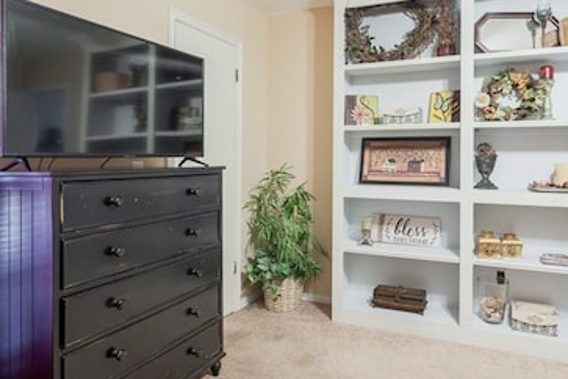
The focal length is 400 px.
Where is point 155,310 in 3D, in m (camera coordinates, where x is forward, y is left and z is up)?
(1.93, 0.55, -0.53)

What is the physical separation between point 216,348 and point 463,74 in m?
2.22

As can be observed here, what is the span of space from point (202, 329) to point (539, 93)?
242 centimetres

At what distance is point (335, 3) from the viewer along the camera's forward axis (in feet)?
9.32

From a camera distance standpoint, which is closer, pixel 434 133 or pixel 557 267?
pixel 557 267

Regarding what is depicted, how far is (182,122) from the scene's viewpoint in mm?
2260

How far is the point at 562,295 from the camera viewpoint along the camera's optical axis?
255 centimetres

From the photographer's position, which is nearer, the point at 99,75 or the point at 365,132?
the point at 99,75

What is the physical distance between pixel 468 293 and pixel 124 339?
78.5 inches

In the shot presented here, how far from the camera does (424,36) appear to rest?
2.67m

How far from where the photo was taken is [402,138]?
2.96 metres

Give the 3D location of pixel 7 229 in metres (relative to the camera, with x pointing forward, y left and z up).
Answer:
(1.62, 0.98, -0.13)

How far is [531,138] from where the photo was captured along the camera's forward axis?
2.53 m

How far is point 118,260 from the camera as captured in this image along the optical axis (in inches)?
68.6

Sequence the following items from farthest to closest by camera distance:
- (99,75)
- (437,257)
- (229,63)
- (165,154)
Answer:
(229,63), (437,257), (165,154), (99,75)

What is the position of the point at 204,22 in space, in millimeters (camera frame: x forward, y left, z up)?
(2831, 536, 1171)

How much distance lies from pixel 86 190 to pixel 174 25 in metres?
1.47

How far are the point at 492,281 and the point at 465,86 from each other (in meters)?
1.35

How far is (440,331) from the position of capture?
264 cm

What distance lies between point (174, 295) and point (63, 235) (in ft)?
2.12

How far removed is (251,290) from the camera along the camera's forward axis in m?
3.51

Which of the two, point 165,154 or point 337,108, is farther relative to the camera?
point 337,108

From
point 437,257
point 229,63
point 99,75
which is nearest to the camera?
point 99,75
